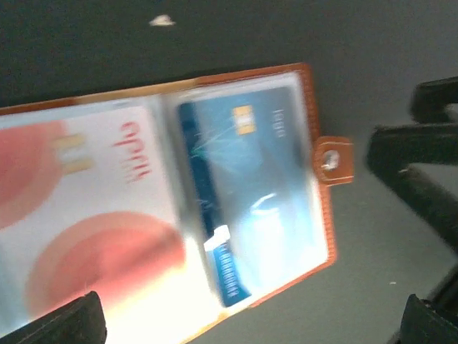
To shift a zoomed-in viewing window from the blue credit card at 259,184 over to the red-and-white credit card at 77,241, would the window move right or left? Left.
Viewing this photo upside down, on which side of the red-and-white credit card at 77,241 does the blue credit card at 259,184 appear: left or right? Left.
